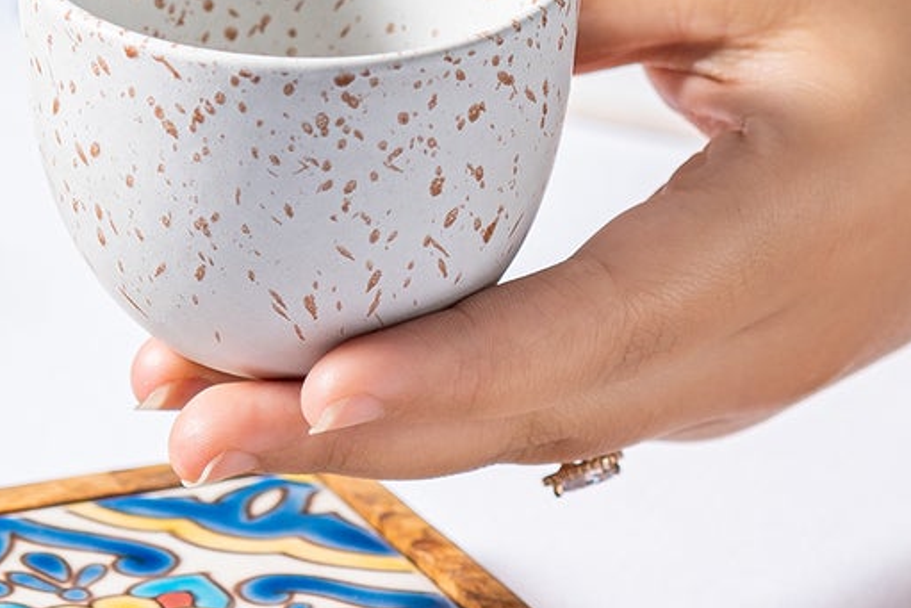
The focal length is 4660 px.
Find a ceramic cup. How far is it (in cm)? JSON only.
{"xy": [295, 93], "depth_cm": 55.1}
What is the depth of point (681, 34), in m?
0.636
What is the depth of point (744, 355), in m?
0.627
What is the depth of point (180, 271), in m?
0.575
